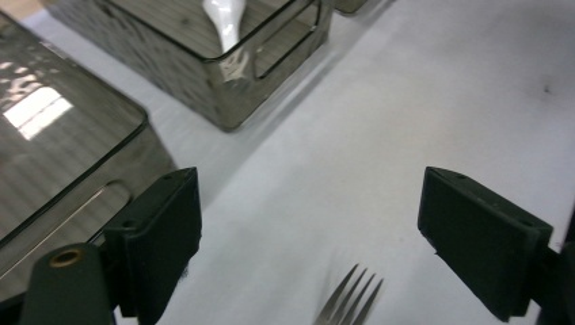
Query: What is the depth value of pixel (83,257), in cm? Reply in plain English.
Result: Pixel (83,257) has a depth from the camera of 6.1 centimetres.
Query: From this vantage point, how far off is pixel (30,243), in cm? Reply in plain English.
Result: The camera is separated from pixel (30,243) by 13.0 centimetres.
Query: What distance is there between pixel (400,266) and pixel (336,289), in cm? Reply in plain English.
Result: Straight-line distance, pixel (400,266) to pixel (336,289): 4.5 centimetres.
Query: Depth estimate for pixel (46,16), please. Give it in cm. Reply in plain English.
Result: In camera coordinates, pixel (46,16) has a depth of 29.8 centimetres.
Query: I need to know which is nearer the camera, pixel (533,92) or pixel (336,289). Reply in plain English.
Result: When pixel (533,92) and pixel (336,289) are compared by distance to the camera, the closer is pixel (336,289).
Query: distance from camera to pixel (400,266), in cm? Reply in plain English.
Result: Along the camera's viewing axis, pixel (400,266) is 19.2 centimetres out.
Query: From the camera, how far is pixel (533,150), in cm? Reply in plain English.
Result: The range from the camera to pixel (533,150) is 23.5 centimetres.
Query: How far would I have to move to get from pixel (46,16) to pixel (83,257) in a straight line, in cm? Reply in plain English.
Result: Going straight from pixel (46,16) to pixel (83,257) covers 35.5 centimetres.
